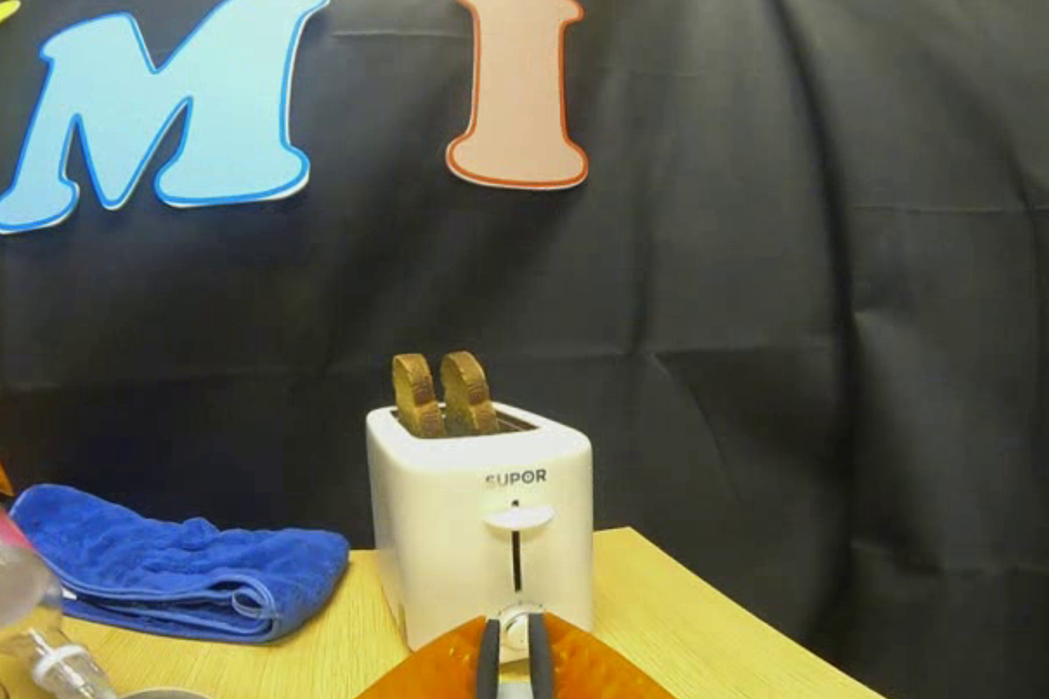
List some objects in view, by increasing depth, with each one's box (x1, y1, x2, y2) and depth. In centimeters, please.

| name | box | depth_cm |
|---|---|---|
| white toaster | [366, 402, 595, 650] | 29.4 |
| blue towel | [10, 484, 349, 642] | 35.6 |
| round wooden coaster | [392, 354, 444, 437] | 36.9 |
| round wooden coaster | [442, 350, 498, 437] | 38.2 |

